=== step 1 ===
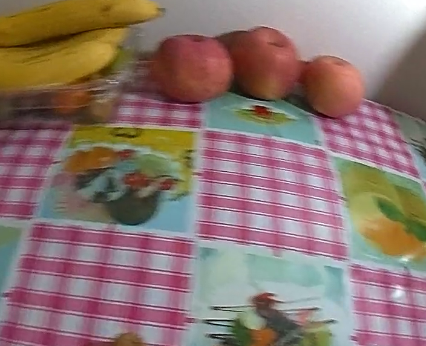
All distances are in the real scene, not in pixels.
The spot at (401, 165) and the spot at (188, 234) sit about 262 mm from each other.
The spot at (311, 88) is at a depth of 392 mm.
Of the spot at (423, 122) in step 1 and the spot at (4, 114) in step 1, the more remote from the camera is the spot at (423, 122) in step 1.
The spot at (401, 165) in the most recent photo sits 379 mm from the camera.
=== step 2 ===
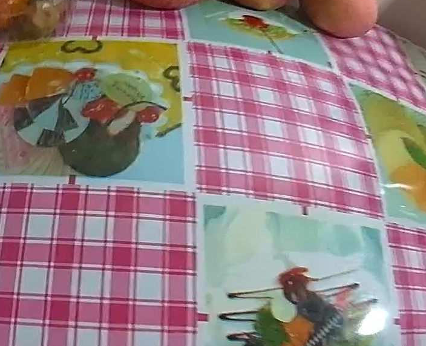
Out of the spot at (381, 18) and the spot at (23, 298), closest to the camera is the spot at (23, 298).
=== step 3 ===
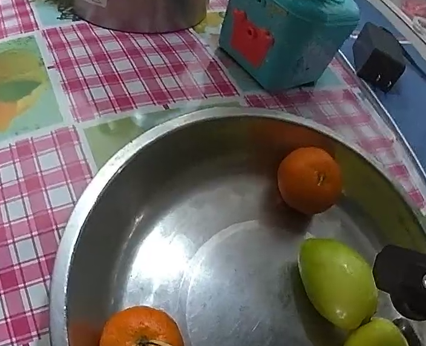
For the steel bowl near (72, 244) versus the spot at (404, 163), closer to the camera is the steel bowl near (72, 244).
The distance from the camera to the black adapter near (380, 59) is 324 mm.
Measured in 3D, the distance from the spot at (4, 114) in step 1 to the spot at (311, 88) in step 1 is 315 mm.
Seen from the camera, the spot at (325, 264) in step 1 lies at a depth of 271 mm.
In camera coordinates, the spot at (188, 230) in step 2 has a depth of 177 mm.
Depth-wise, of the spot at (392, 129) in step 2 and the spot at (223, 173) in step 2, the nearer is the spot at (223, 173) in step 2.
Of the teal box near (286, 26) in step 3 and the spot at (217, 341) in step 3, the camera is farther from the teal box near (286, 26) in step 3.
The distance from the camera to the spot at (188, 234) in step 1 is 268 mm.
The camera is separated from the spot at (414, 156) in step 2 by 262 mm.
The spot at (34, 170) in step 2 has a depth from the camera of 172 mm.
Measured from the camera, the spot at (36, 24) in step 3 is 287 mm away.
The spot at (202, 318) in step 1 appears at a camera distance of 227 mm.
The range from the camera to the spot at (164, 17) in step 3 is 297 mm.
